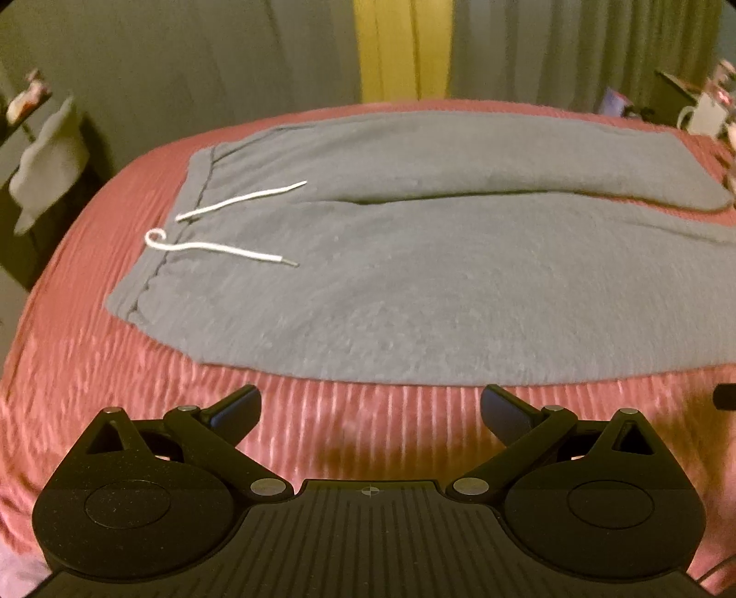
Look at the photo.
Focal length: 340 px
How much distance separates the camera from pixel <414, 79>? 106.0 cm
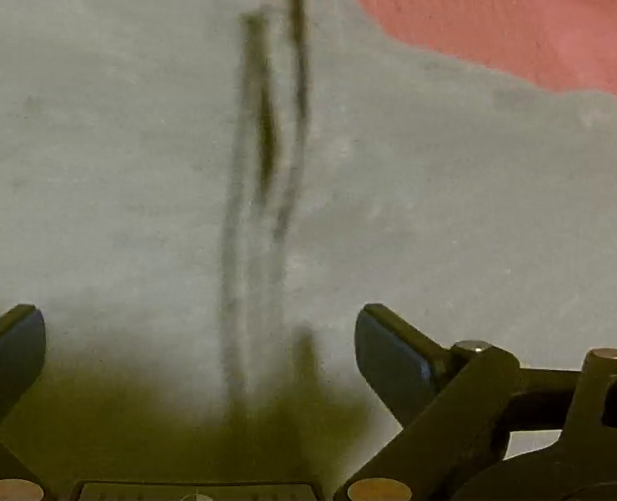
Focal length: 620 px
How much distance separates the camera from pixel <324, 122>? 23.3 cm
